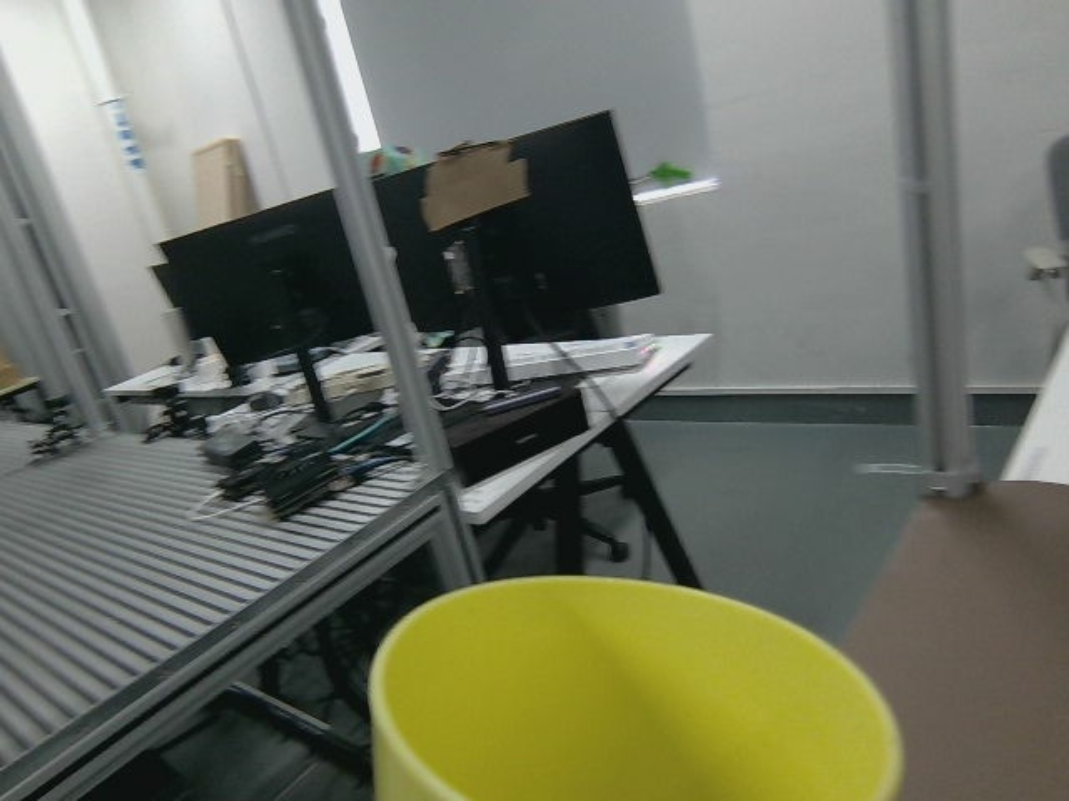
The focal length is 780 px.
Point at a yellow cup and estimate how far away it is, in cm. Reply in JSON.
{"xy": [710, 725], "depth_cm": 17.5}
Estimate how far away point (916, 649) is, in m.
0.46
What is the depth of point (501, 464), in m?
1.22
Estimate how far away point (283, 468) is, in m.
1.12
